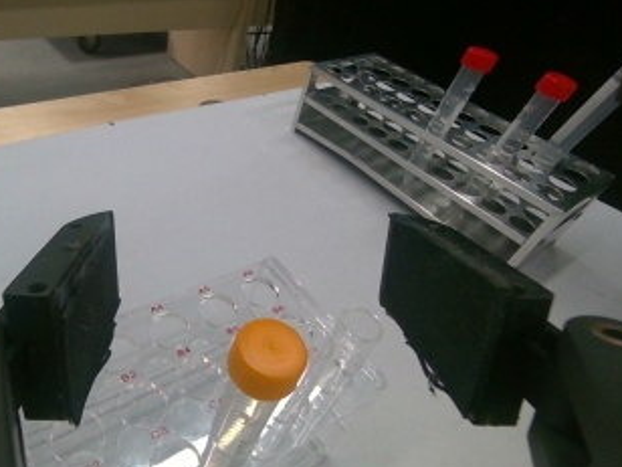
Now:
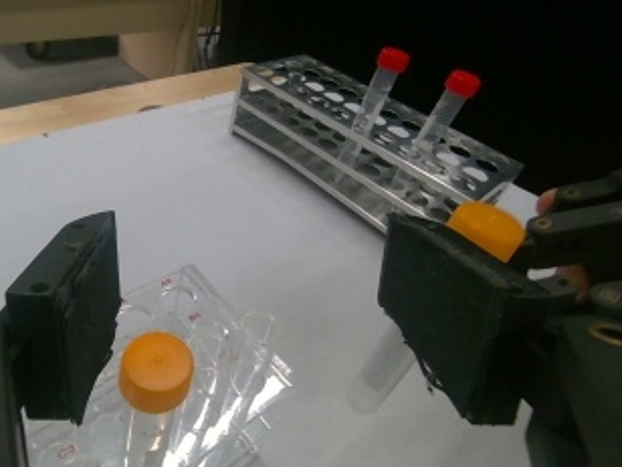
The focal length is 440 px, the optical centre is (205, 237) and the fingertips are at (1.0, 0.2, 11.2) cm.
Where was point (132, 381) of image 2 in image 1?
[247, 364]
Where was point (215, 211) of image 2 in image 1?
[278, 207]
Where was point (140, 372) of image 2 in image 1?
[255, 357]
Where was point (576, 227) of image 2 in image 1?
out of view
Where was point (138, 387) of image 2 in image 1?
[253, 371]
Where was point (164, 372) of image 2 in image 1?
[280, 359]
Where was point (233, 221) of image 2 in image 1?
[297, 218]
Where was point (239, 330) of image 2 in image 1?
[324, 326]
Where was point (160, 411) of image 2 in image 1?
[272, 398]
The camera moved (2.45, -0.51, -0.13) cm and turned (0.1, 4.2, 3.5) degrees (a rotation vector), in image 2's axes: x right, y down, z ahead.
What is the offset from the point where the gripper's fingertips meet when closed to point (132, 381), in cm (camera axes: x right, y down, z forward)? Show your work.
Same point in image 1: (247, 364)
Lens distortion: small
With the camera's turn undone = (247, 364) rotated by (-0.1, -4.2, -3.5) degrees = (222, 362)
Shift in x = 222 - 132 = 90 px
Pixels from centre = 222 - 205 = 17 px
Depth = (focal length * move right - pixels from centre * move ahead) / shift = (440 * 2.45 - 17 * (-0.13)) / 90 = (1078 - (-2.21)) / 90 = 1080.21 / 90 = 12.0 cm
Right of the camera = (x - centre x) * depth / focal length = (132 - 205) * 12.0 / 440 = -2.0 cm
Down from the camera = (y - centre y) * depth / focal length = (381 - 237) * 12.0 / 440 = 3.9 cm
From the fingertips = (right, down, depth) - fingertips = (-2.0, 3.9, 12.0) - (1.0, 0.2, 11.2) = (-3.0, 3.7, 0.8) cm
Between the fingers? no
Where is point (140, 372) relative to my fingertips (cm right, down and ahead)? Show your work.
Same point in image 1: (255, 357)
Lens distortion: small
With the camera's turn undone = (255, 357) rotated by (-0.1, -4.2, -3.5) degrees = (230, 355)
Shift in x = 230 - 140 = 90 px
Pixels from centre = 230 - 205 = 25 px
Depth = (focal length * move right - pixels from centre * move ahead) / shift = (440 * 2.45 - 25 * (-0.13)) / 90 = (1078 - (-3.25)) / 90 = 1081.25 / 90 = 12.0 cm
Right of the camera = (x - centre x) * depth / focal length = (140 - 205) * 12.0 / 440 = -1.8 cm
Down from the camera = (y - centre y) * depth / focal length = (372 - 237) * 12.0 / 440 = 3.7 cm
From the fingertips = (right, down, depth) - fingertips = (-1.8, 3.7, 12.0) - (1.0, 0.2, 11.2) = (-2.8, 3.5, 0.8) cm
Between the fingers? no
